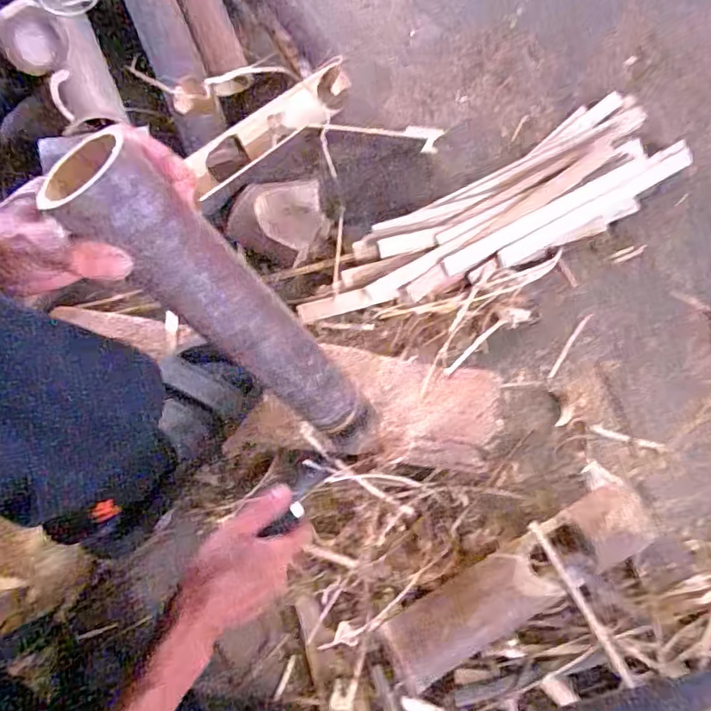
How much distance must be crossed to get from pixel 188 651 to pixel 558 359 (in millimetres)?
519

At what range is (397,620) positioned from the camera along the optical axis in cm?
56.8

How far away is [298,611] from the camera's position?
1.917ft

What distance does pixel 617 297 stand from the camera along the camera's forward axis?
0.721 metres

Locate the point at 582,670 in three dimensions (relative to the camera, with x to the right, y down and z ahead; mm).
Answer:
(232, 322, 577)

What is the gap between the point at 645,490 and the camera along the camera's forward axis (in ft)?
2.142

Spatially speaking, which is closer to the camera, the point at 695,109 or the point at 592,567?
the point at 592,567

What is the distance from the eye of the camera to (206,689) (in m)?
0.533

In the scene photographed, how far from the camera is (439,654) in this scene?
55.2 cm

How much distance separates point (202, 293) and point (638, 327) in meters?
0.590

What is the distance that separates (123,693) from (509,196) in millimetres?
665

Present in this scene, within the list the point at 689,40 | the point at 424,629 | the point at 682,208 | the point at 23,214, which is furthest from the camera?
the point at 689,40

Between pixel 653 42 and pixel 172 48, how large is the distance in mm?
718

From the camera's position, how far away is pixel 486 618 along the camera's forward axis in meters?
0.563

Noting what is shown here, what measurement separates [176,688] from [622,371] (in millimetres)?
592

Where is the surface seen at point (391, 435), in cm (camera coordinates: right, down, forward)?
(3.9, 8.8, 60.6)

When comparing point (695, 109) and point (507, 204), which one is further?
point (695, 109)

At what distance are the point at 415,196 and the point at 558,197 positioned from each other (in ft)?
0.620

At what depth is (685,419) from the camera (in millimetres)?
682

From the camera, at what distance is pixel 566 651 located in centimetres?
58.4

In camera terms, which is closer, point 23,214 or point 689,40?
point 23,214

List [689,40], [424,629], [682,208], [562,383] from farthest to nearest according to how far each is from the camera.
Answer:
1. [689,40]
2. [682,208]
3. [562,383]
4. [424,629]

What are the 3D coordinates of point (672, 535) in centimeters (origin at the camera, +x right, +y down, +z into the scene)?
(36.3, 20.5, 64.2)
